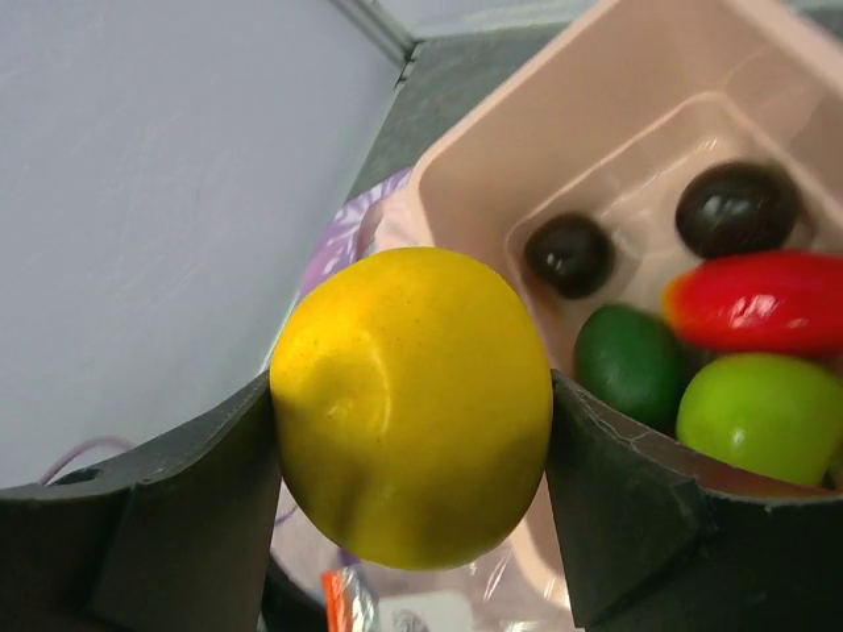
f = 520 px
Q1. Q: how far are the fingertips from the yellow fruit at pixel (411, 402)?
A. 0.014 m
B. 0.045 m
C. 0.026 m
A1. B

